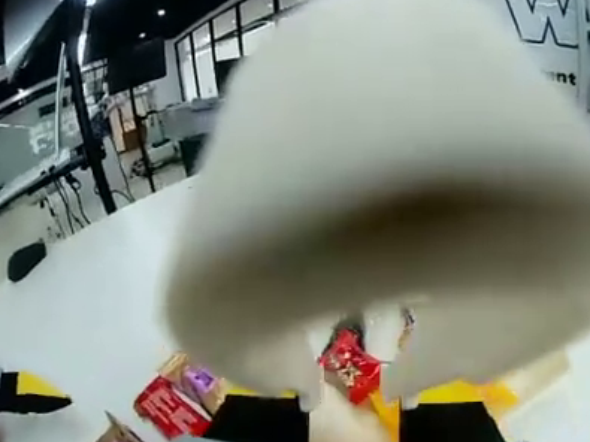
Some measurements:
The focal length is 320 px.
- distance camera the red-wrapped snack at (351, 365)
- around 16.4 centimetres
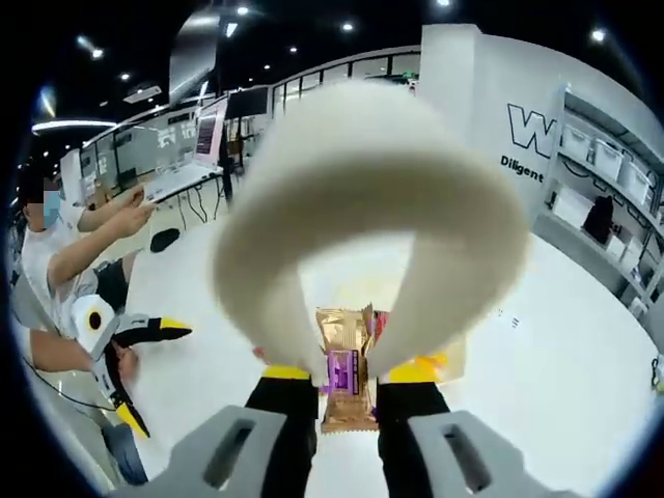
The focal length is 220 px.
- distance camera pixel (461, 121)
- around 170.2 centimetres
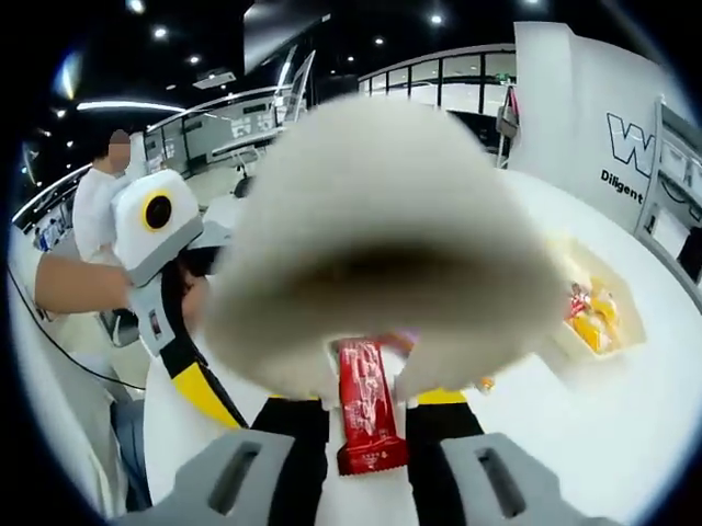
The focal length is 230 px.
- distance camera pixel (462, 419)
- around 6.5 centimetres
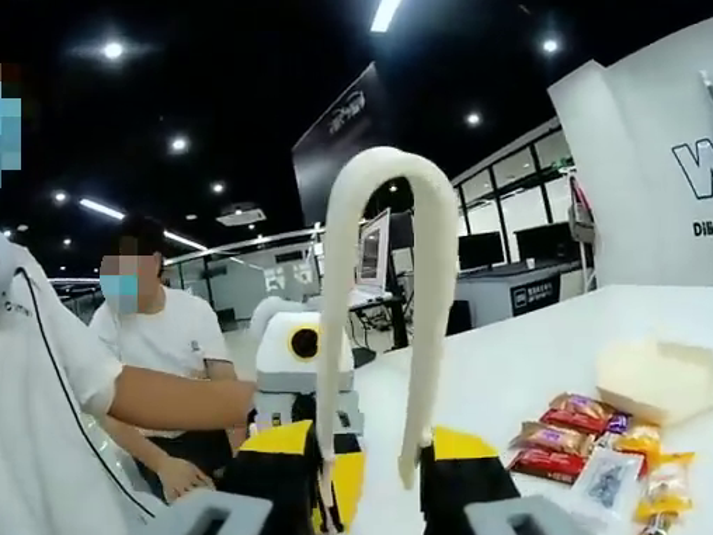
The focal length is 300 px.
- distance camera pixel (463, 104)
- around 296.4 centimetres
